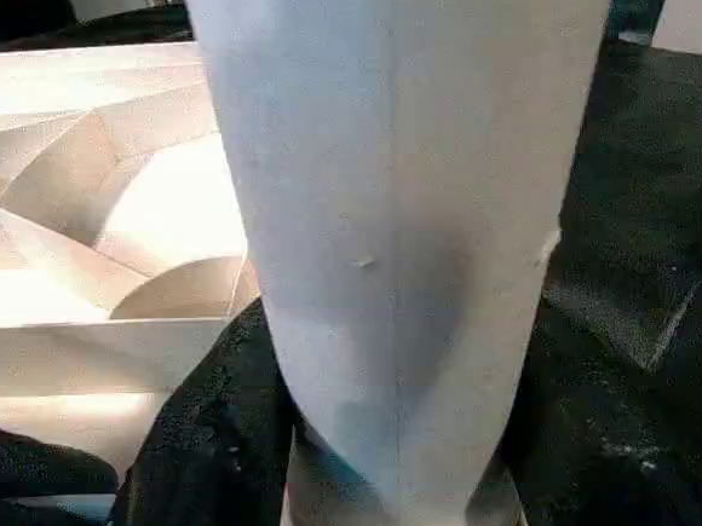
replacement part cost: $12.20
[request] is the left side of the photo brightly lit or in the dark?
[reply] brightly lit
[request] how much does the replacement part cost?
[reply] $12.20
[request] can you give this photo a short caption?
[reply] close-up of a pale tapered piece
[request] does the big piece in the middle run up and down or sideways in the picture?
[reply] up and down
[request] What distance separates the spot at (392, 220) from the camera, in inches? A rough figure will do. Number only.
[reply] 2
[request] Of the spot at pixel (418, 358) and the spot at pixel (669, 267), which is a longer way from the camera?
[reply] spot at pixel (669, 267)
